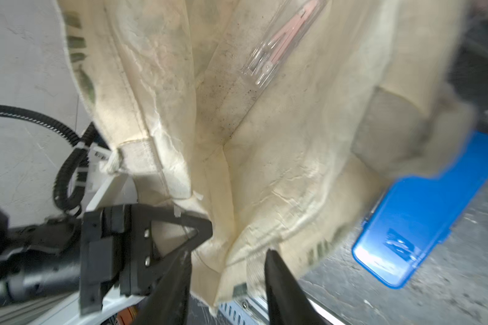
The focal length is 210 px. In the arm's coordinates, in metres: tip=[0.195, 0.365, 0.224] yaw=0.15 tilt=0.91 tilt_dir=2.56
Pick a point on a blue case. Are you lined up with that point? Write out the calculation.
Blue case: at (420, 207)
Going straight down, the gripper lands at: (355, 199)
Gap right in the image ≈ 0.058 m
Gap up in the image ≈ 0.002 m
Image right, in the arm's axes = (cos(yaw), sin(yaw)) = (cos(0.15), sin(0.15)) = (0.989, 0.149)
Image up, in the arm's axes = (-sin(yaw), cos(yaw)) = (-0.149, 0.989)
Move = gap right × image right + gap up × image up = 0.058 × (0.989, 0.149) + 0.002 × (-0.149, 0.989) = (0.057, 0.011) m
Target = tip + move = (0.195, 0.365) + (0.057, 0.011) = (0.252, 0.376) m
Distance to move = √(0.057² + 0.011²) = 0.058 m
Lined up (within 0.02 m)? 0.058 ≥ 0.02, so no
